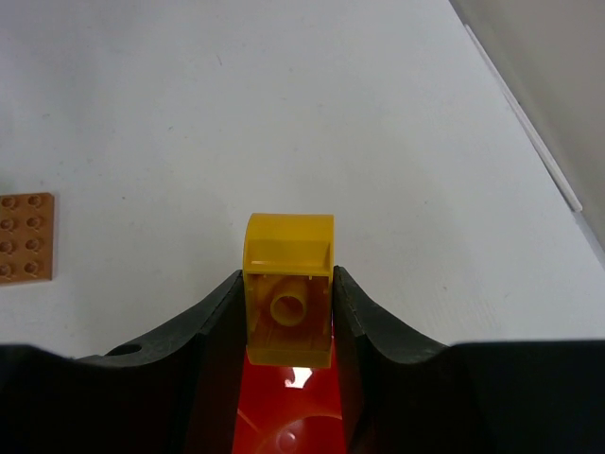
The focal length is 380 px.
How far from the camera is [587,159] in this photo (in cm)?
36.2

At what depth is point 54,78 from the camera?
303 mm

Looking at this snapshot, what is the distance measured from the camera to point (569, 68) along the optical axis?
13.79 inches

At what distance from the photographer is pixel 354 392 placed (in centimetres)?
7.7

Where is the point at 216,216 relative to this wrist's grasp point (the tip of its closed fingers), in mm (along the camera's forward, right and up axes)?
(144, -63, 30)

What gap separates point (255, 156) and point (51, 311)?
187 mm

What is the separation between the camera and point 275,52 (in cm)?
35.2

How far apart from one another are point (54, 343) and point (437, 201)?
1.035 feet

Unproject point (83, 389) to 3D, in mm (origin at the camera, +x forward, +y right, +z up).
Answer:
(42, -25, -18)

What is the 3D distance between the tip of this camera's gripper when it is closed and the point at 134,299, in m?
0.17

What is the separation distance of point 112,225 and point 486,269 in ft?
1.01

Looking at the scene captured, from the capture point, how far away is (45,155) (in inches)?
11.14

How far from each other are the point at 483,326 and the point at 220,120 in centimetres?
28.0

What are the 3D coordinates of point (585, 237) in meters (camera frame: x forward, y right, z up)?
(0.354, 0.269, -0.008)

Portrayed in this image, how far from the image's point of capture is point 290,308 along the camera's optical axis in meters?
0.14

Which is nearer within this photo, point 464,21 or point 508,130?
point 508,130

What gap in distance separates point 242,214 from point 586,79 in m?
0.34

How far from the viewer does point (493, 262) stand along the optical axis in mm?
326

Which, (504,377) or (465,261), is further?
(465,261)

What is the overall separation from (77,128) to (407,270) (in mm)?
289

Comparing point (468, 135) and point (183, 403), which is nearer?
point (183, 403)

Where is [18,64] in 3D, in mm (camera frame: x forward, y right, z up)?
(301, -233, 134)

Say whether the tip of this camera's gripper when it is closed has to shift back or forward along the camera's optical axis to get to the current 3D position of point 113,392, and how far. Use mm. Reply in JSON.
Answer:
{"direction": "back", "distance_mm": 103}

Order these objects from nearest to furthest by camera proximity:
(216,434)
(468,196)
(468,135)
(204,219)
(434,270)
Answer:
(216,434) < (204,219) < (434,270) < (468,196) < (468,135)

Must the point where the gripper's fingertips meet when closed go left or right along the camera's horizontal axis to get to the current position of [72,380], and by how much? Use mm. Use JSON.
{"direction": "left", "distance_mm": 20}

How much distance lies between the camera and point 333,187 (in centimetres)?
31.9

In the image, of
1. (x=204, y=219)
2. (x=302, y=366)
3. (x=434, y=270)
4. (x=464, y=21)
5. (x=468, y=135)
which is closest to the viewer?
(x=302, y=366)
